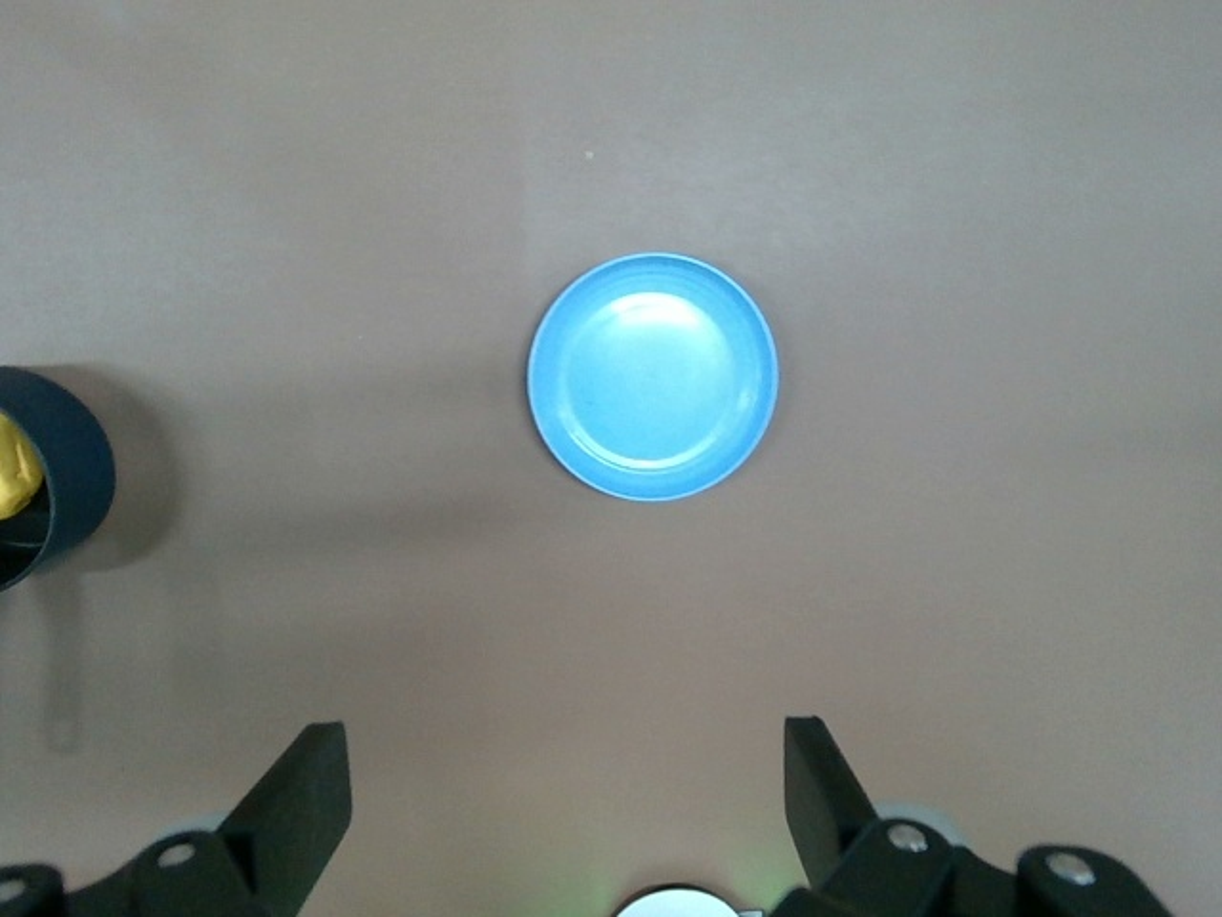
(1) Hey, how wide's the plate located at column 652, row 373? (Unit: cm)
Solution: 19.9 cm wide.
